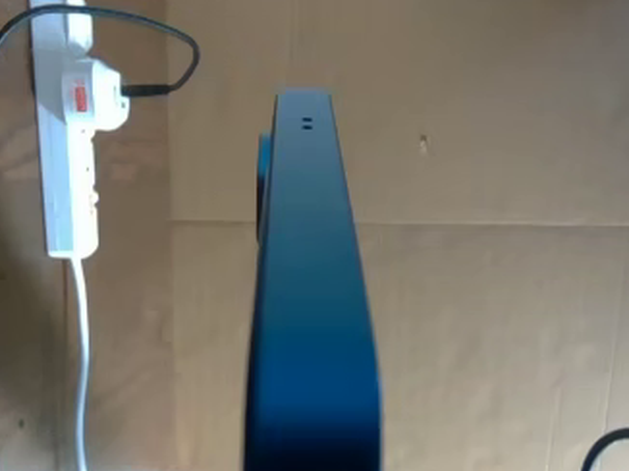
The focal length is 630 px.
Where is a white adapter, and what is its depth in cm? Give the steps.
Position in the image: (78, 83)
Edges: (75, 14), (93, 251)
Apparent size = √((93 − 75)² + (251 − 14)²) = 238 px
Physical size ≈ 18.8 cm
Distance = focal length × physical size ÷ apparent size = 630 × 18.8 ÷ 238 = 49.8 cm
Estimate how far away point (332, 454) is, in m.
0.056
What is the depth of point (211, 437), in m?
1.024
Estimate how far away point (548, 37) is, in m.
0.856
